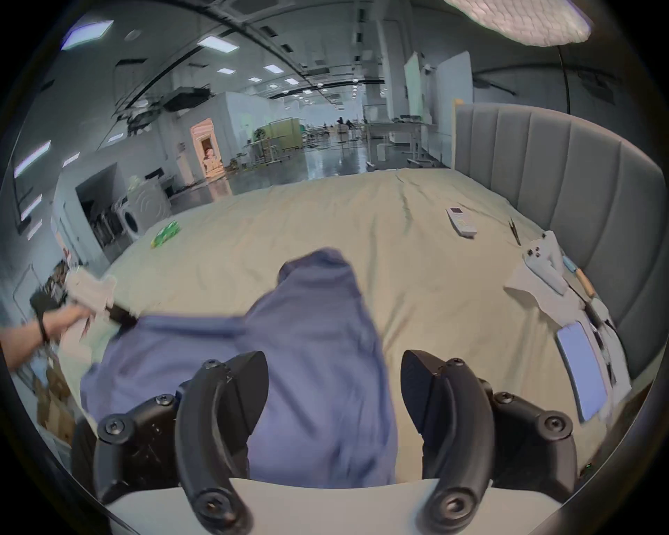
Straight-line distance, point <319, 368> to point <202, 294> in centimetres? No need to be exact. Format: JSON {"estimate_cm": 31}
Guess how far point <202, 294> is from the lens. In centimetres, please. No need to be exact. Format: JSON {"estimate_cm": 37}
Distance from camera to point <429, 165> minus distance to point <271, 294>: what is it in centimetres? No need to be exact. Format: JSON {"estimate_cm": 244}
Depth of point <423, 157> from the viewer in centimetres? No need to be exact. Format: JSON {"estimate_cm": 319}
Point <240, 284> and point <319, 368>: which of them is farther from the lens? Format: JSON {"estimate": "point <240, 284>"}
How far away does point <446, 291> sit from the point where this was shot in centimetres? No need to be exact. Format: JSON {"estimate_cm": 29}
